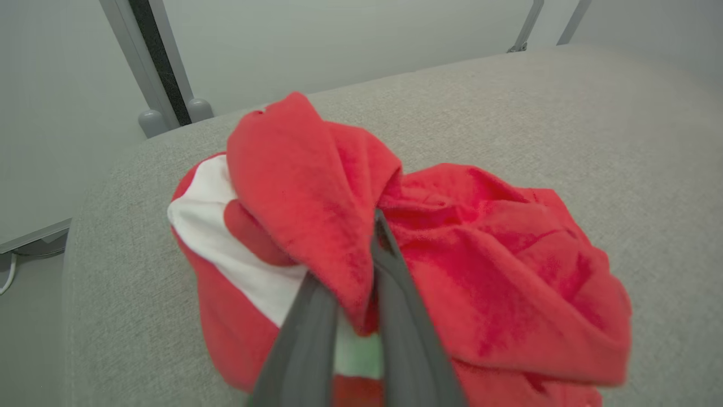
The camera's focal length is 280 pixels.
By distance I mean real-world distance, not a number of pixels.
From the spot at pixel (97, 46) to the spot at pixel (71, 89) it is 7.4 cm.
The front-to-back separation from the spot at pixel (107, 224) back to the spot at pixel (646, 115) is 14.8 cm.
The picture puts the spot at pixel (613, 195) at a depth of 24.1 cm.
